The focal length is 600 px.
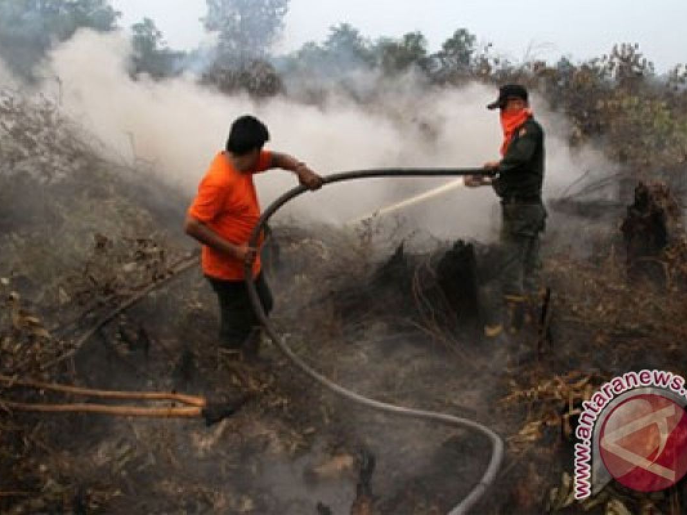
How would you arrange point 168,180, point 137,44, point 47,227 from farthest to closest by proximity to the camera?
point 137,44, point 168,180, point 47,227

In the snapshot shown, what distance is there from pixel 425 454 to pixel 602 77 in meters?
7.35

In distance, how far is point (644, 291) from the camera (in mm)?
4272

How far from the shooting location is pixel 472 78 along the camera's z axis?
9.25m

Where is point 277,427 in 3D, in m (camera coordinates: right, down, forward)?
(-0.40, 1.02, 3.61)

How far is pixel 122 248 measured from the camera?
5.23 m

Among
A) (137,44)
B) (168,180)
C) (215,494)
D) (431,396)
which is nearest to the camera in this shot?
(215,494)

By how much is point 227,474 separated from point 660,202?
3859 millimetres

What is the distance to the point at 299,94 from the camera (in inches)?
358

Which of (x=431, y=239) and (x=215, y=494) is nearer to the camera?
(x=215, y=494)

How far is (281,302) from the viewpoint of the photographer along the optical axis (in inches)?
201

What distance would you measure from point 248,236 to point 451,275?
1500 millimetres

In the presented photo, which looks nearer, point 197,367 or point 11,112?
point 197,367

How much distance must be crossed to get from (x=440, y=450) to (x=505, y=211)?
205 cm

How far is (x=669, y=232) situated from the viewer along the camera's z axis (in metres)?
5.30

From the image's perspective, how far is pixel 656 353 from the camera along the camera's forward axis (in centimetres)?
359

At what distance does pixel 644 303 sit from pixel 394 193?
3582mm

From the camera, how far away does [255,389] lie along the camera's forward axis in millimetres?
3727

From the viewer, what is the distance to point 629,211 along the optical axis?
4.97m

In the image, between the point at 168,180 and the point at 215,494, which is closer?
the point at 215,494

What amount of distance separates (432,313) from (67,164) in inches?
174

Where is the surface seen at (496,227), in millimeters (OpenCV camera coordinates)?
(1633, -319, 6419)

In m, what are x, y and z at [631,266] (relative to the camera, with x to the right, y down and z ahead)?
(2.32, 0.07, 4.86)
